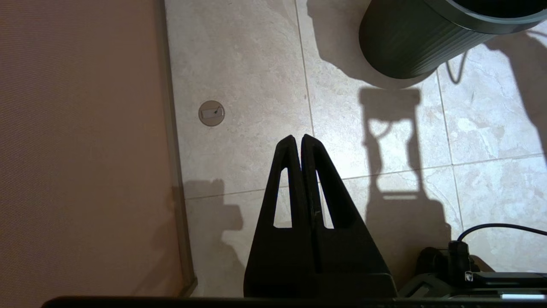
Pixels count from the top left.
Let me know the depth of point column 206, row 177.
62.3 cm
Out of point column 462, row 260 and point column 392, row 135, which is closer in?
point column 462, row 260
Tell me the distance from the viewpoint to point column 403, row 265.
61.2 cm
